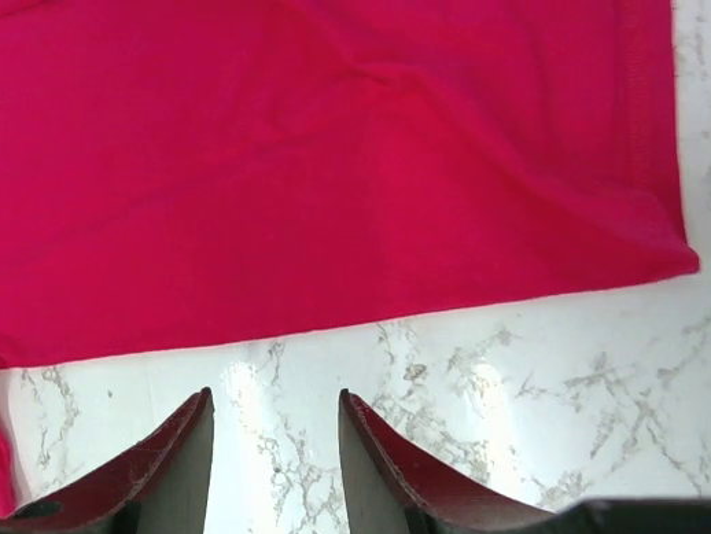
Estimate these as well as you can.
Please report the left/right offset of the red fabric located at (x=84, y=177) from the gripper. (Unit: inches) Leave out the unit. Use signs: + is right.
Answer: -4.8
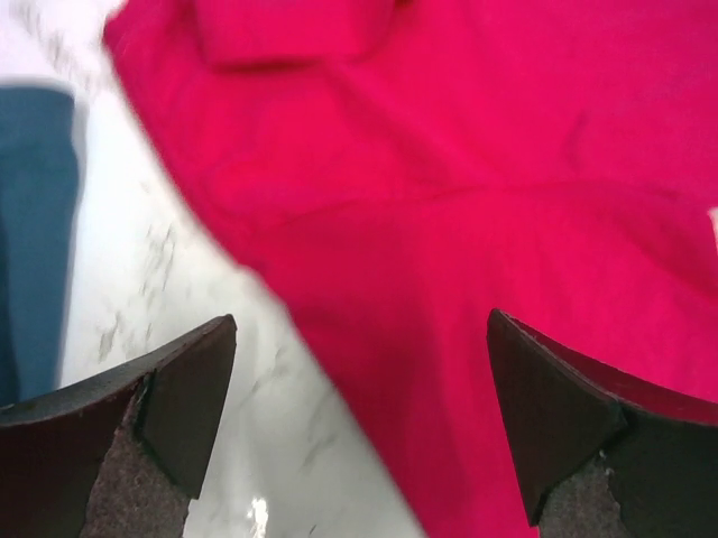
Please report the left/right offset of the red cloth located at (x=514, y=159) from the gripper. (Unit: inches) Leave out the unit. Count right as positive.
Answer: 3.0
